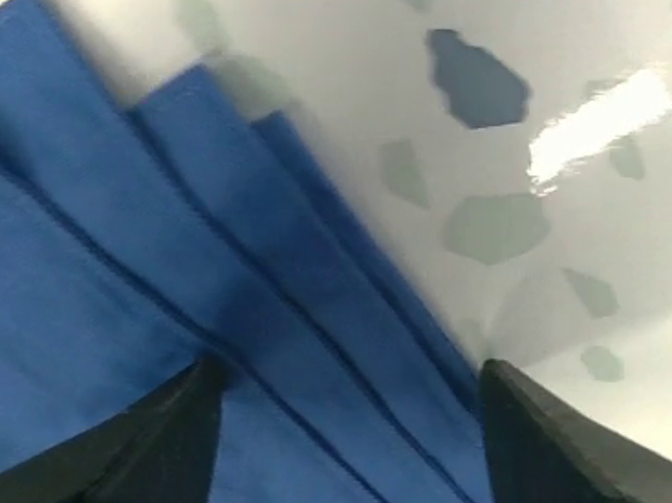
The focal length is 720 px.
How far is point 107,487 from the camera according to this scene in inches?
3.25

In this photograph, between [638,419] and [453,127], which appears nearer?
[453,127]

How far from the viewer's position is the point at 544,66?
123 mm

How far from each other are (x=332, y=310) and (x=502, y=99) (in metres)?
0.05

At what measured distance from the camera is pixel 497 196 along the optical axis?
13.3 cm

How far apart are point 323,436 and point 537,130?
0.256 feet

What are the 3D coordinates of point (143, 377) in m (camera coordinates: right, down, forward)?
(-0.040, 0.026, 0.149)

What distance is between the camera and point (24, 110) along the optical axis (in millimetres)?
126

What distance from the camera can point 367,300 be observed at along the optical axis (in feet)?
0.46

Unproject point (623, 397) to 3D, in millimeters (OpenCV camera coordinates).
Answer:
(62, 32, 153)

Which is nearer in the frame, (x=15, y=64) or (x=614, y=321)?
(x=15, y=64)

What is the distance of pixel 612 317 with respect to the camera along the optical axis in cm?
14.4

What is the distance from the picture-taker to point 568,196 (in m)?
0.13

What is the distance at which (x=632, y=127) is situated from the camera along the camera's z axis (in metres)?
0.13

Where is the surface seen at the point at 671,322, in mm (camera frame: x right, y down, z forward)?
(68, 15, 144)

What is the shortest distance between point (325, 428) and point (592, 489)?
8.3 cm

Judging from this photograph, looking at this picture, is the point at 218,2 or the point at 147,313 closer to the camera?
the point at 218,2

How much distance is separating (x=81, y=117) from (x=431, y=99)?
0.06 metres

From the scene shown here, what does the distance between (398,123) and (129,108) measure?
0.05 meters

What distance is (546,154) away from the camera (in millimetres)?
129

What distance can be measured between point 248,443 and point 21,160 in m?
0.07
